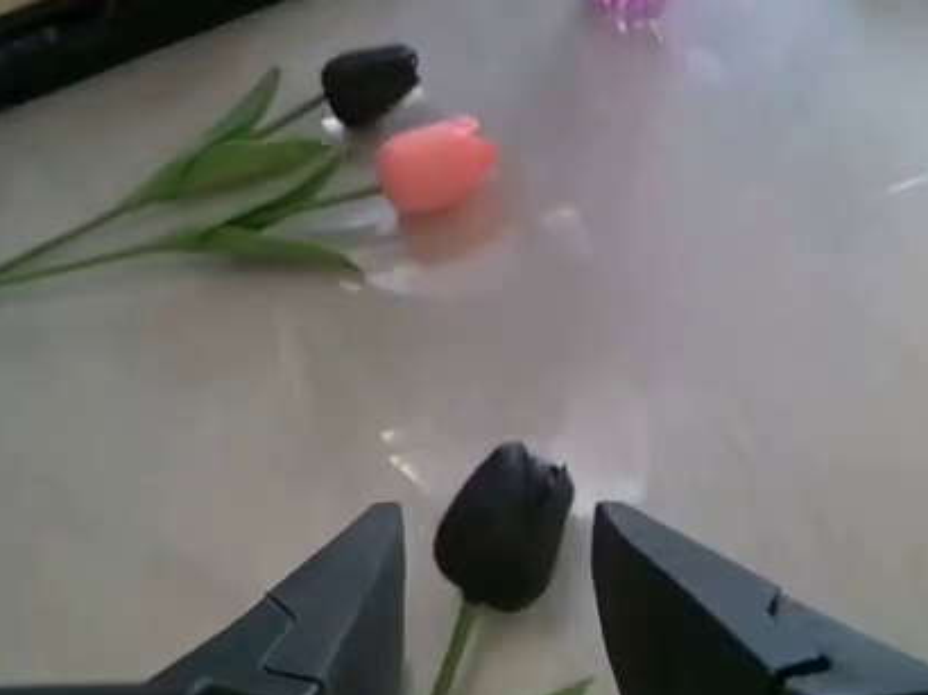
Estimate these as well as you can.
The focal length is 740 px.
What depth would a depth sensor at the camera report for the pink tulip at x=437, y=157?
[1] 11.5 in
[2] 22.4 in
-> 1
Measure the width of the dark tulip at x=503, y=524 from the image.
[1] 2.0 in
[2] 1.3 in
[3] 0.8 in
[4] 0.5 in
-> 2
How much jaw opening does the pink tulip at x=437, y=157 require?
[1] 1.3 in
[2] 1.9 in
-> 1
longest dimension the pink tulip at x=437, y=157
[1] 1.9 in
[2] 4.2 in
[3] 2.9 in
-> 1
